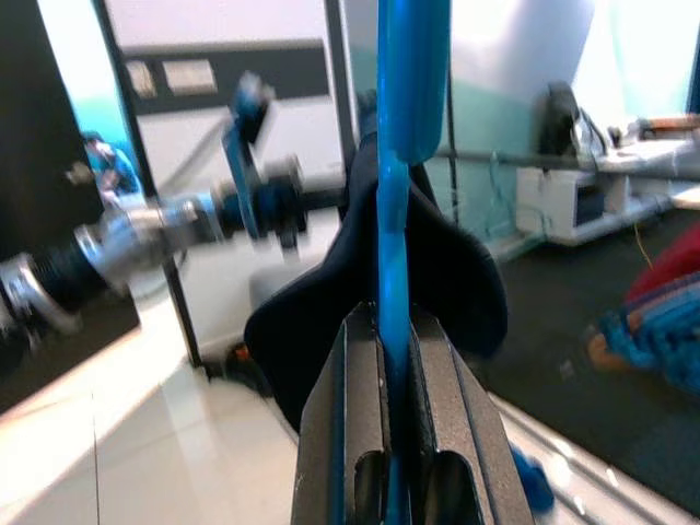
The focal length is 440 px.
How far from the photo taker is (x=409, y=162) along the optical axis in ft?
0.332

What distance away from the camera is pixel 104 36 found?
1039 millimetres

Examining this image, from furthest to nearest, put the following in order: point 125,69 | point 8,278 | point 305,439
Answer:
point 125,69
point 8,278
point 305,439

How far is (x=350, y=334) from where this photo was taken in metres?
0.083

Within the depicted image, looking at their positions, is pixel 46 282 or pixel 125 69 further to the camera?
pixel 125 69

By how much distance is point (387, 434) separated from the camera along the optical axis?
0.065 meters

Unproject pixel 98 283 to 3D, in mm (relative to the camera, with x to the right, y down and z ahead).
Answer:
(-239, 28, 420)

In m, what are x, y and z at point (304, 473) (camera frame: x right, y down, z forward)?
(-0.007, 0.032, 0.064)

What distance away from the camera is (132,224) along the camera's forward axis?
0.417 meters

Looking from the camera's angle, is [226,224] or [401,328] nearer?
[401,328]

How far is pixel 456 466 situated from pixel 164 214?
1.367ft

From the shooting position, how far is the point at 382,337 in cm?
8.3

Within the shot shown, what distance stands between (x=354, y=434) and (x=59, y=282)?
43.2cm

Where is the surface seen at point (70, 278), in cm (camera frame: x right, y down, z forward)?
(-25.9, 2.2, 40.8)

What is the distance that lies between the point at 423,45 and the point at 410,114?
14 millimetres

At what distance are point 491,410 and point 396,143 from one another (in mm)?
59

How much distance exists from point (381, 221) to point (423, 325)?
2.4 centimetres

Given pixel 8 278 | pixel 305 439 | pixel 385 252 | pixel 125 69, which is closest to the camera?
pixel 305 439

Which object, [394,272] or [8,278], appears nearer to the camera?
[394,272]

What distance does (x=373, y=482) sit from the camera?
62mm

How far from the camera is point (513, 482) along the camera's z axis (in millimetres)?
62

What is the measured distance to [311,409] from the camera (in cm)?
7.2

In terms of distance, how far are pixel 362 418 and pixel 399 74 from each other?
0.068 meters
